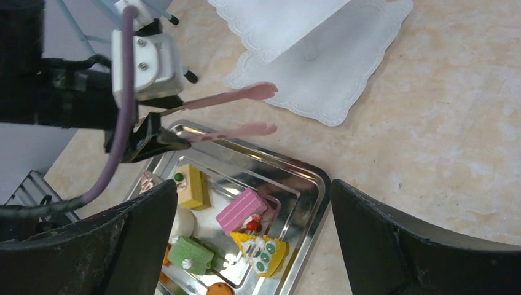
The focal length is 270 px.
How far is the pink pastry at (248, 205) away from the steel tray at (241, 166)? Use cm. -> Around 8.4 cm
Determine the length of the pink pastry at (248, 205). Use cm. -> Around 6.8 cm
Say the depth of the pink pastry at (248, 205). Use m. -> Around 0.366 m
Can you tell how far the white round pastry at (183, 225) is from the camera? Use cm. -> Around 40.2 cm
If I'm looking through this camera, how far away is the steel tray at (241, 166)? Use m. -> Around 0.433 m
